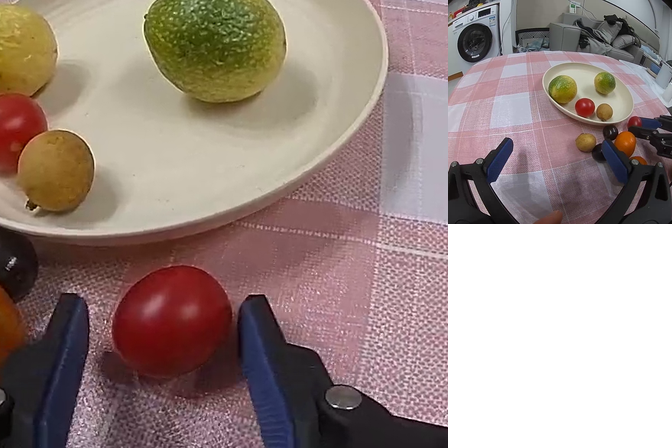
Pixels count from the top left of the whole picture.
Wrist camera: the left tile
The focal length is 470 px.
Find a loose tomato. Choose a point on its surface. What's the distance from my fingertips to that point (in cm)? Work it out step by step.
Where the fingertips would meet: pixel (164, 325), depth ≈ 12.9 cm
Loose tomato: pixel (171, 320), depth ≈ 11.0 cm
Forward = object depth − fingertip depth = 11.0 − 12.9 = -1.9 cm
Right of the fingertips ≈ 0.1 cm
Down from the fingertips ≈ -0.7 cm
Straight-line distance = √(forward² + right² + down²) = √((-1.9)² + 0.1² + (-0.7)²) = 2.0 cm
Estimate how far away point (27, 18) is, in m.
0.190
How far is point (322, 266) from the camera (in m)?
0.136
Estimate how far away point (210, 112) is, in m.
0.182
